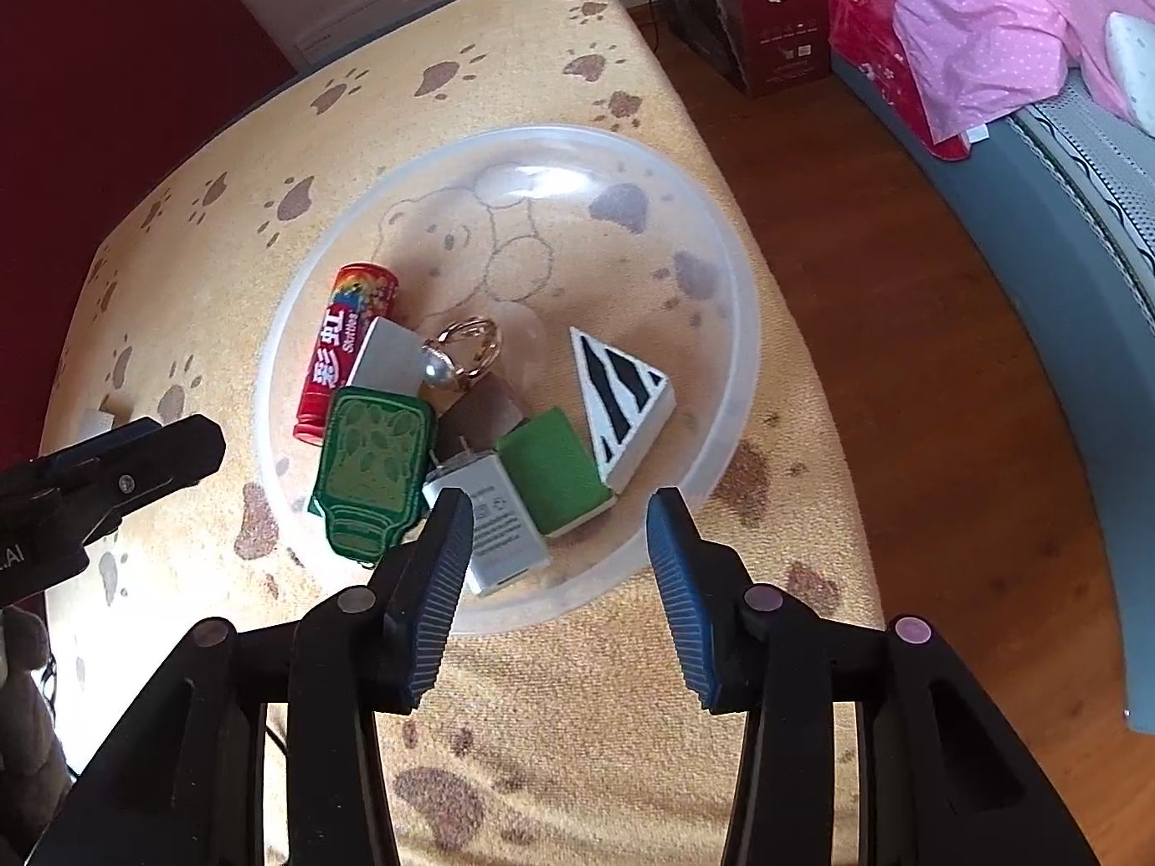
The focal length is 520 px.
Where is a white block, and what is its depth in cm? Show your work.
Pixel: (627, 396)
Edges: (586, 412), (674, 393)
Size in the image = √((674 - 586)² + (412 - 393)²) = 90 px
True size ≈ 3.1 cm
Distance from the camera = focal length × true size / size in the image = 520 × 3.1 / 90 = 17.9 cm
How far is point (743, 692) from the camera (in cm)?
6.4
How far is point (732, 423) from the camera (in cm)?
15.4
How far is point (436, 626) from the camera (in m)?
0.084
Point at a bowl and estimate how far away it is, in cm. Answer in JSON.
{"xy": [539, 229], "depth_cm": 25.0}
